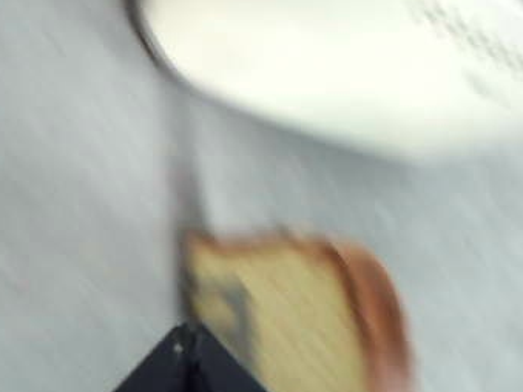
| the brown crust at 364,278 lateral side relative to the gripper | Right. |
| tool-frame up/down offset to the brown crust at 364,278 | Down by 5.2 cm. |
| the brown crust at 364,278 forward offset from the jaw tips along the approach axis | 13.5 cm. |
